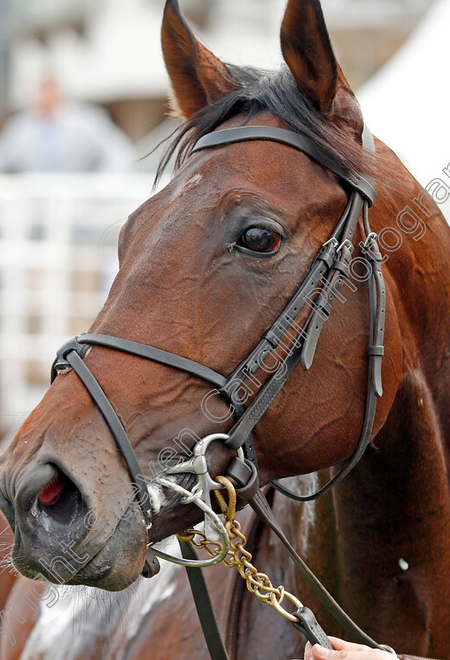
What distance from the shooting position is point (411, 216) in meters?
4.83

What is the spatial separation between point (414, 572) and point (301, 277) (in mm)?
972

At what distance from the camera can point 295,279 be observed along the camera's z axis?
14.0ft

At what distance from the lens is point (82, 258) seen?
1896 centimetres

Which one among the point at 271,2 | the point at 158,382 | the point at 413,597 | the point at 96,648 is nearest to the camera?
the point at 158,382

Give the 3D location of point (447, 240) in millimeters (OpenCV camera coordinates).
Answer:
(640, -257, 4986)

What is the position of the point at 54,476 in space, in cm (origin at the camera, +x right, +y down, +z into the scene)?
(-36, 31, 365)

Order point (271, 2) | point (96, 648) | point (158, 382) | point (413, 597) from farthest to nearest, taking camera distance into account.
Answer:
point (271, 2) → point (96, 648) → point (413, 597) → point (158, 382)

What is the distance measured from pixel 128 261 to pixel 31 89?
59.1 ft

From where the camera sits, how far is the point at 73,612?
20.8 feet

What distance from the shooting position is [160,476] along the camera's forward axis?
3.92m

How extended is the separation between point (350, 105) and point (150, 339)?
1076 mm

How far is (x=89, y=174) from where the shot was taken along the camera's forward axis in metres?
20.1

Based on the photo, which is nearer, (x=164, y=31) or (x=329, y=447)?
(x=329, y=447)

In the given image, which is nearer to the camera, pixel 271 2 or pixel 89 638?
pixel 89 638

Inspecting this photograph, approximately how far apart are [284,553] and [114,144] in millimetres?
16144

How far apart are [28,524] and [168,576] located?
2054 millimetres

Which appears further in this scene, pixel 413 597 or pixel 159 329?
pixel 413 597

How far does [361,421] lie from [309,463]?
176mm

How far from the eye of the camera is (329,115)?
461 cm

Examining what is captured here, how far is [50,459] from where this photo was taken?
3.65 m

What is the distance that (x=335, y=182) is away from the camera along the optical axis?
4.48 metres

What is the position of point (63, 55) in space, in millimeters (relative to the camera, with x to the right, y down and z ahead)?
(-4200, -7134, 44989)
